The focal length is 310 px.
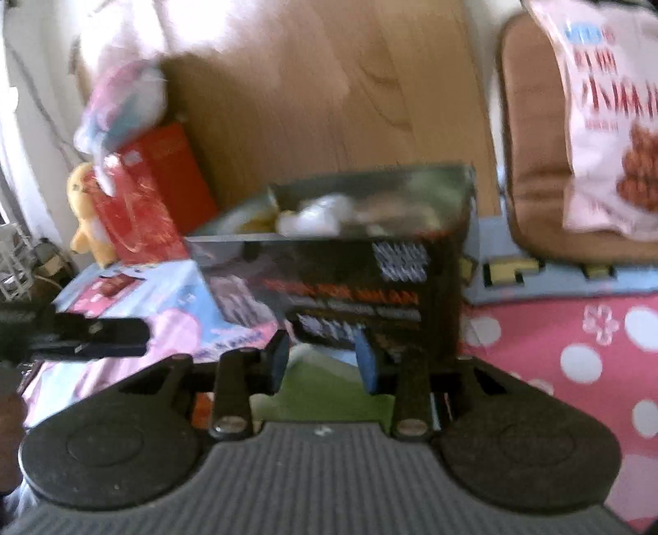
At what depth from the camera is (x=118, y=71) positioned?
0.961 feet

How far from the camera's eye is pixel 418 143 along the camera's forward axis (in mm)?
317

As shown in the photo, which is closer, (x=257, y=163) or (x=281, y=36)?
(x=281, y=36)

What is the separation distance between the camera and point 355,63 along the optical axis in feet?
0.914

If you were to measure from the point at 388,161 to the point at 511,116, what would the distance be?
15.8 cm

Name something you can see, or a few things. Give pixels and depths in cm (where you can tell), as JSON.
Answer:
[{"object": "brown chair", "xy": [530, 164], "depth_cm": 26.5}, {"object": "green packet", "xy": [325, 391]}, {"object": "dark open-topped box", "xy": [341, 280], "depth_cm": 15.6}]

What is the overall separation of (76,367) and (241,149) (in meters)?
0.357

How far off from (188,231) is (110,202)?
15.4cm

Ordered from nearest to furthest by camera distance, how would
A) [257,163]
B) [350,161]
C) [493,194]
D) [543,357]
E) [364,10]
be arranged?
[543,357], [364,10], [493,194], [350,161], [257,163]

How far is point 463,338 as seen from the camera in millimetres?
159

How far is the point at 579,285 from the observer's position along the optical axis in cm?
16.2

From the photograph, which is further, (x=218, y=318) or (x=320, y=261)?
(x=218, y=318)

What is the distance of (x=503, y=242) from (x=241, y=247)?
0.222 m

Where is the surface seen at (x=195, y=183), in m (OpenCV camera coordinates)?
(-0.193, -0.125, 0.428)

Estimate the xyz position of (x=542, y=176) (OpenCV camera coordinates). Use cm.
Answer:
(24.3, -9.8, 26.4)

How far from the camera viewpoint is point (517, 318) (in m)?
0.163

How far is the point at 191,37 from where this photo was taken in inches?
12.49

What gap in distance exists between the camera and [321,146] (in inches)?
14.22
